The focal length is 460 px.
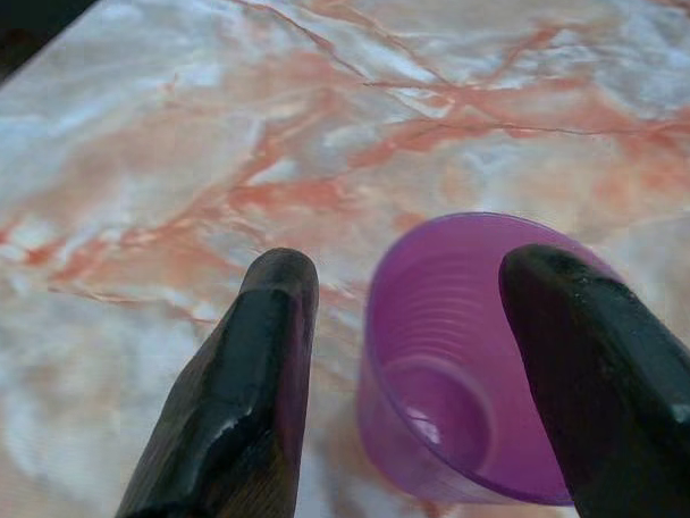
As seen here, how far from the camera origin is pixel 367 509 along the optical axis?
16.4 cm

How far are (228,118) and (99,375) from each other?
0.546 ft

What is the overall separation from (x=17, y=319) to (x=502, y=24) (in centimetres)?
40.9

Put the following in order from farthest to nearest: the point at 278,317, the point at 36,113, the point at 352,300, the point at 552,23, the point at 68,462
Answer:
1. the point at 552,23
2. the point at 36,113
3. the point at 352,300
4. the point at 68,462
5. the point at 278,317

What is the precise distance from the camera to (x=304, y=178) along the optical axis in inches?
10.10

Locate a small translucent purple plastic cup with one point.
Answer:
[463, 366]

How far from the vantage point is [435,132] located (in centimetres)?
29.6

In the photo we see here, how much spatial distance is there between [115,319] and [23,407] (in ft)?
0.145

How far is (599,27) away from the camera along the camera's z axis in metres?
0.417

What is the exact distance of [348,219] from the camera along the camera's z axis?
0.797 feet

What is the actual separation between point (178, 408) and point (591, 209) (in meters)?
0.276

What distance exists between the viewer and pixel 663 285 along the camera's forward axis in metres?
0.246

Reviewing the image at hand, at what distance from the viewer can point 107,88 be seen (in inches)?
10.96

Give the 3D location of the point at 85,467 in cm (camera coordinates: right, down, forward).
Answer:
(-9.1, 7.3, 15.9)

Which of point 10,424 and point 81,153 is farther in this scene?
point 81,153

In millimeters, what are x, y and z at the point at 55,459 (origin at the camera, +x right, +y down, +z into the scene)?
(-102, 71, 159)

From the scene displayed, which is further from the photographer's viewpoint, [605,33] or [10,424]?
[605,33]

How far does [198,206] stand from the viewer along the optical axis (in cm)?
23.5
